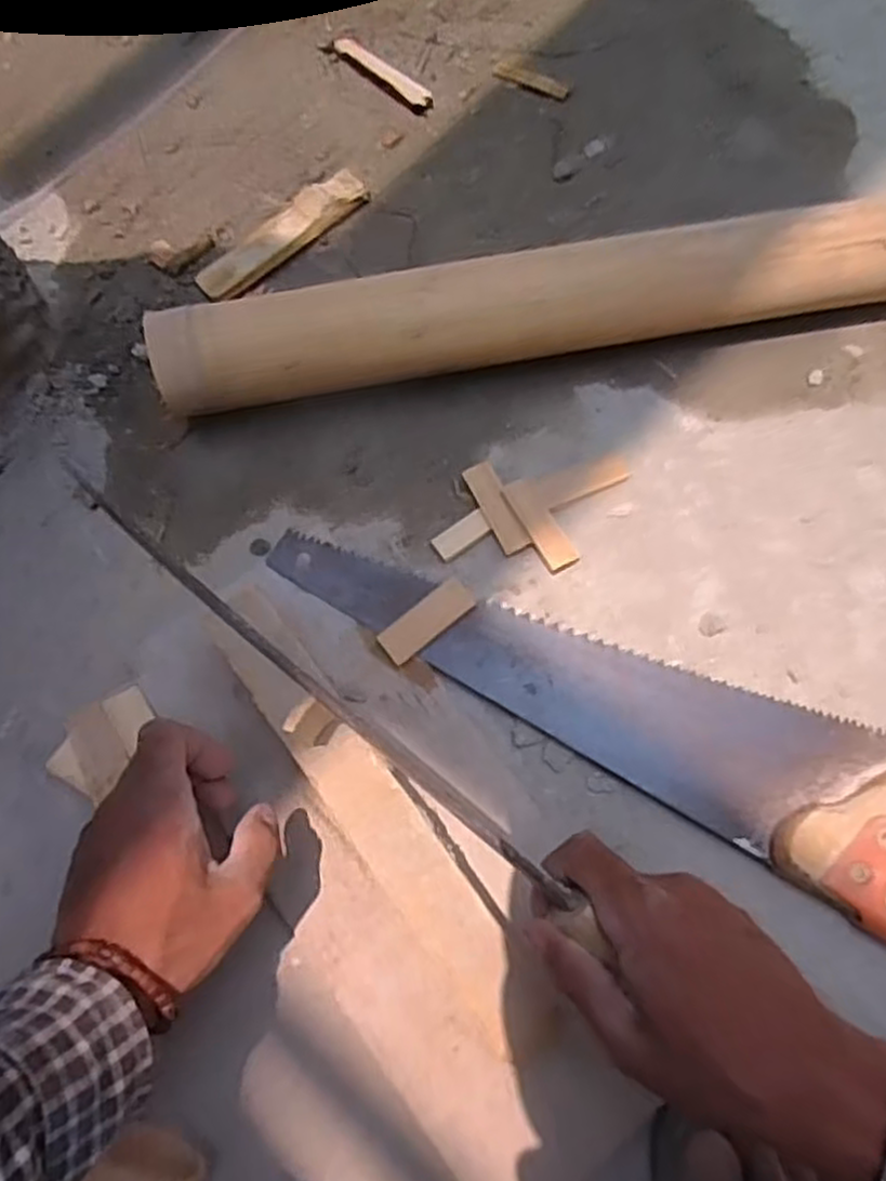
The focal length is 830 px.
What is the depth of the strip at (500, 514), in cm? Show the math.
Edges: (474, 465), (520, 552)
Actual size ≈ 6.4 cm
Apparent size = √((520 - 474)² + (552 - 465)²) = 98 px
Depth = focal length · actual size / apparent size = 830 · 6.4 / 98 = 54.2 cm
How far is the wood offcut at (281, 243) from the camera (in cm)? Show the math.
Edges: (203, 294), (358, 178)
Actual size ≈ 14.4 cm
Apparent size = √((358 - 203)² + (294 - 178)²) = 194 px
Depth = focal length · actual size / apparent size = 830 · 14.4 / 194 = 61.6 cm
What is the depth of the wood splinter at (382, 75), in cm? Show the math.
Edges: (334, 39), (431, 108)
Actual size ≈ 9.4 cm
Apparent size = √((431 - 334)² + (108 - 39)²) = 119 px
Depth = focal length · actual size / apparent size = 830 · 9.4 / 119 = 65.6 cm
